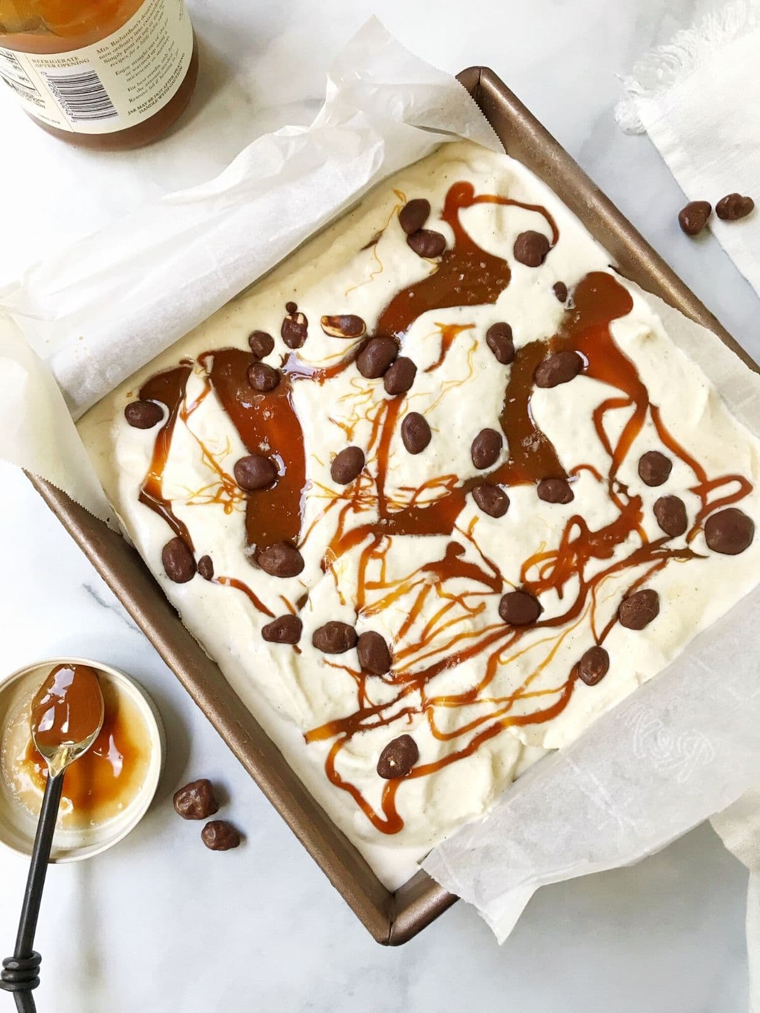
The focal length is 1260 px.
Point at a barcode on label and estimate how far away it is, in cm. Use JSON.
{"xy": [81, 95], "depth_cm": 43.0}
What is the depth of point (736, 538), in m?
0.451
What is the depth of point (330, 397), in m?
0.457
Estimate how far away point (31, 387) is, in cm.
43.2
